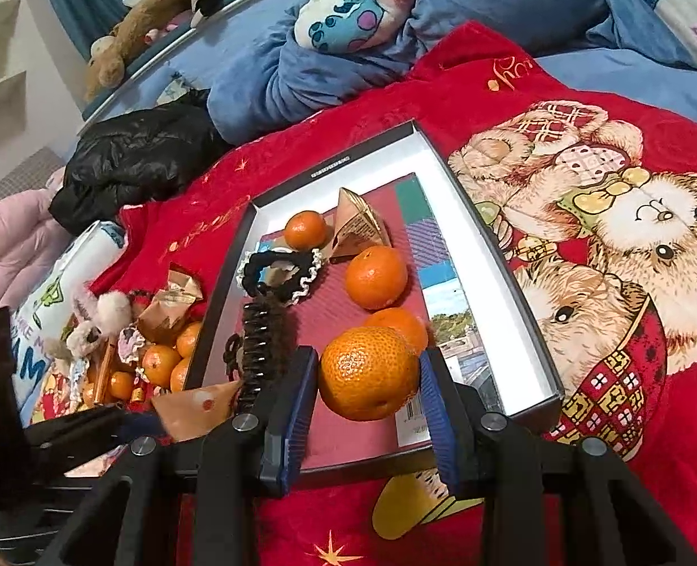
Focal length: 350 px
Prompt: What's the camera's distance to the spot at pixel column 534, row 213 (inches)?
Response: 8.4 inches

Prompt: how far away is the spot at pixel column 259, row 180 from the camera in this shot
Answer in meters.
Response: 0.553 meters

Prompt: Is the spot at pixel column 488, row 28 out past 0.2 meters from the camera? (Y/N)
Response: Y

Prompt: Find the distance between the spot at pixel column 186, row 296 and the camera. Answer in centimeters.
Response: 29.1 centimeters

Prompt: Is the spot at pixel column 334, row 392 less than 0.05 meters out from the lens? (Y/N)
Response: N

